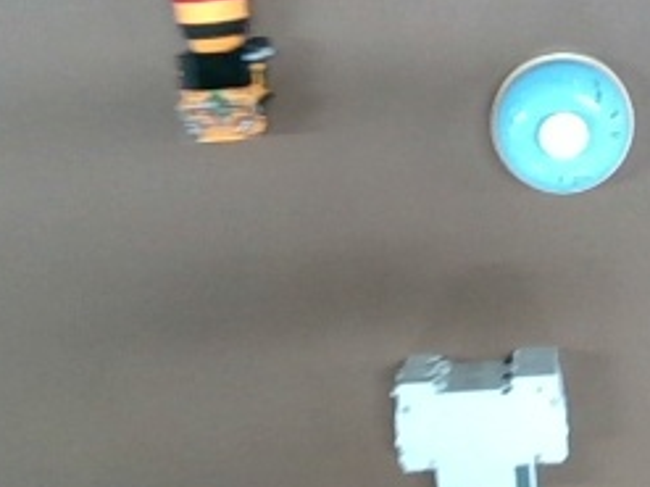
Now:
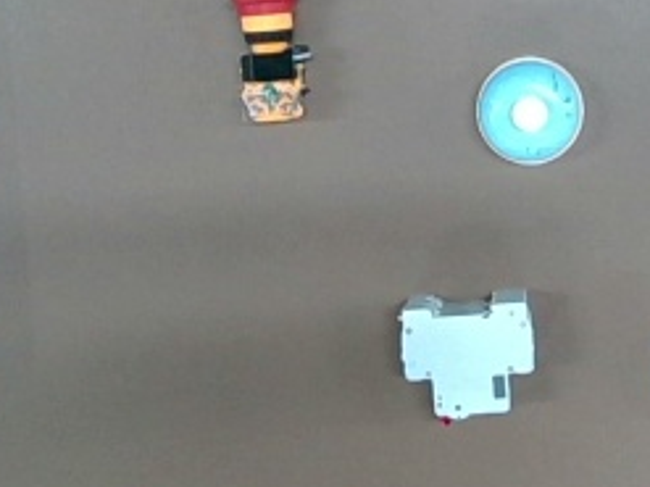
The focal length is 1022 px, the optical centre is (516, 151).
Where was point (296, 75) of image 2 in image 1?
[251, 79]
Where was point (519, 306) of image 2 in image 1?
[549, 379]
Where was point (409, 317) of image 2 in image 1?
[406, 392]
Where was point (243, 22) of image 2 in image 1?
[179, 11]
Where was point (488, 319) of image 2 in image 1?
[508, 396]
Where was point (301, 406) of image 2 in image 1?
out of view
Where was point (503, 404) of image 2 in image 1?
out of view
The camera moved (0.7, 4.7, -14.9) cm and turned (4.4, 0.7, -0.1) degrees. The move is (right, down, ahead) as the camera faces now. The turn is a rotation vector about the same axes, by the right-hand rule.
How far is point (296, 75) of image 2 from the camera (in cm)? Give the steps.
Same point in image 1: (251, 79)
Lens distortion: small
Without the rotation = (251, 79) rotated by (-4.4, -0.7, 0.1) degrees = (238, 157)
Parallax in y = 157 − 75 = 82 px
Pixels from centre = 157 − 151 = 6 px
Depth = (focal length × move down − pixels from centre × move ahead) ÷ parallax = (1022 × 4.7 − 6 × (-14.9)) ÷ 82 = (4803.4 − (-89.4)) ÷ 82 = 4892.8 ÷ 82 = 59.7 cm
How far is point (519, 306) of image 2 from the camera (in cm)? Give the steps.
Same point in image 1: (549, 379)
Lens distortion: small
Without the rotation = (549, 379) rotated by (-4.4, -0.7, 0.1) degrees = (537, 463)
Parallax in y = 463 − 306 = 157 px
Pixels from centre = 463 − 151 = 312 px
Depth = (focal length × move down − pixels from centre × move ahead) ÷ parallax = (1022 × 4.7 − 312 × (-14.9)) ÷ 157 = (4803.4 − (-4648.8)) ÷ 157 = 9452.2 ÷ 157 = 60.2 cm
